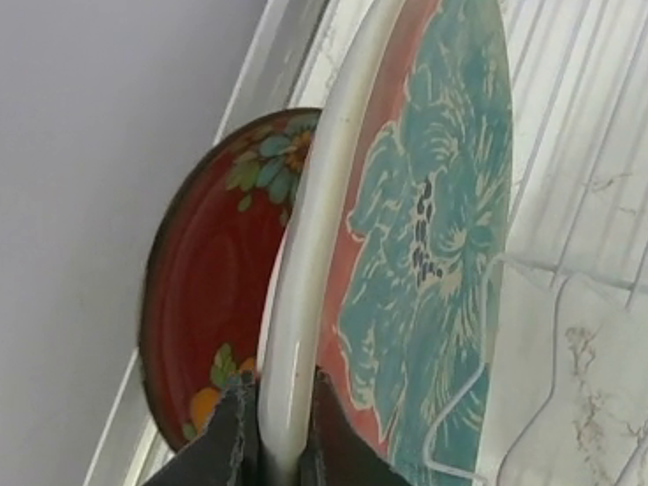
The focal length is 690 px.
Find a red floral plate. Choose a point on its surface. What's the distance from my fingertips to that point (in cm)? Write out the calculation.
Where the fingertips would meet: pixel (284, 387), depth ≈ 14.9 cm
Red floral plate: pixel (217, 242), depth ≈ 25.2 cm
Ahead = object depth - fingertip depth = 25.2 - 14.9 = 10.3 cm
Right of the fingertips ≈ -2.6 cm
Down from the fingertips ≈ -4.0 cm
Distance = √(ahead² + right² + down²) = √(10.3² + (-2.6)² + (-4.0)²) = 11.4 cm
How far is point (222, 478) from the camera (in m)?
0.088
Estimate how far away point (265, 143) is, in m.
0.257
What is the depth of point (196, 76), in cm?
41.3
